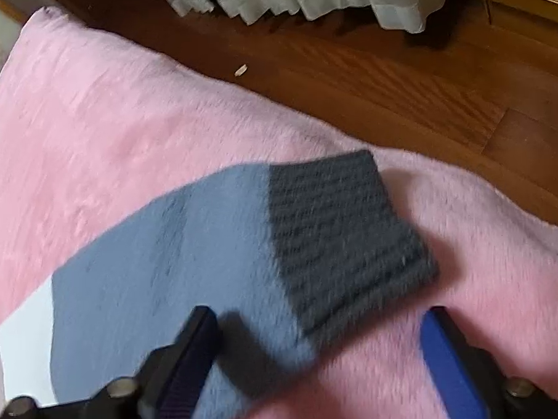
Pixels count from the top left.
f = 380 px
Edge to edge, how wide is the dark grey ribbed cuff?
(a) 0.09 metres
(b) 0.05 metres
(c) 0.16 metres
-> b
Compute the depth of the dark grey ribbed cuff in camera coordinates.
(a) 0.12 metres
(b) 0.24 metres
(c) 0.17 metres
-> a
